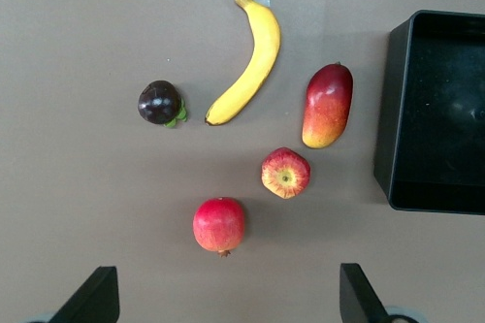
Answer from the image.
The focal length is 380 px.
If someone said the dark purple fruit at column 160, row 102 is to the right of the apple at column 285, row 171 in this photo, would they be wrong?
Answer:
yes
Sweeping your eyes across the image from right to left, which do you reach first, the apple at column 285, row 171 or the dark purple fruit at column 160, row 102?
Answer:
the apple
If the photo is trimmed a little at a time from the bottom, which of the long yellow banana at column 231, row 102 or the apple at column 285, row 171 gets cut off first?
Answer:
the apple
